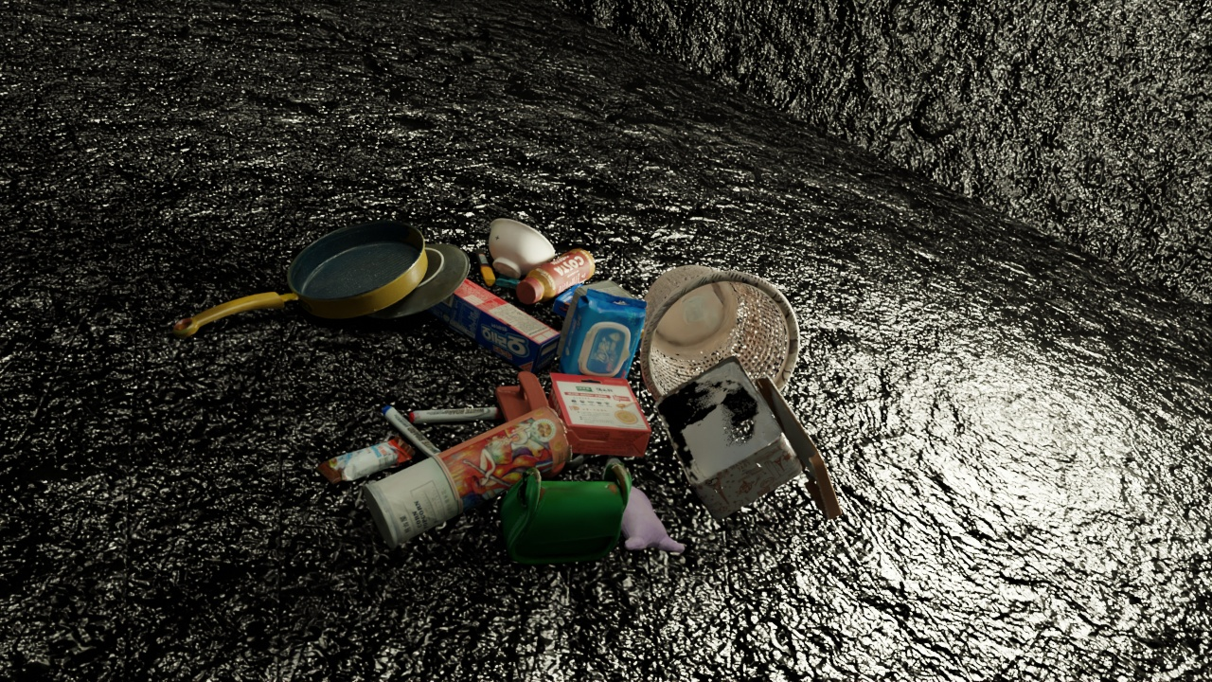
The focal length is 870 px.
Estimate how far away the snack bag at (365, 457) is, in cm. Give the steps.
Edge pixels: (323, 475), (410, 446)
Real span parallel to the image plane ≈ 10.3 cm
Span in the image = sqrt((410 - 323)^2 + (475 - 446)^2) = 92 px
Distance = focal length * real span / span in the image = 870 * 10.3 / 92 = 97.4 cm
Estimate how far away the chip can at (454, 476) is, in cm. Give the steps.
Edge pixels: (372, 518), (565, 430)
Real span parallel to the image plane ≈ 22.6 cm
Span in the image = sqrt((565 - 372)^2 + (518 - 430)^2) = 212 px
Distance = focal length * real span / span in the image = 870 * 22.6 / 212 = 92.7 cm
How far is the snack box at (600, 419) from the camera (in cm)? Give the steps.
Edge pixels: (559, 416), (645, 416)
Real span parallel to the image plane ≈ 11.2 cm
Span in the image = 645 - 559 = 86 px
Distance = focal length * real span / span in the image = 870 * 11.2 / 86 = 113.3 cm
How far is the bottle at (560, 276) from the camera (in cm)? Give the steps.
Edge pixels: (516, 296), (593, 258)
Real span parallel to the image plane ≈ 14.2 cm
Span in the image = sqrt((593 - 516)^2 + (296 - 258)^2) = 86 px
Distance = focal length * real span / span in the image = 870 * 14.2 / 86 = 143.7 cm
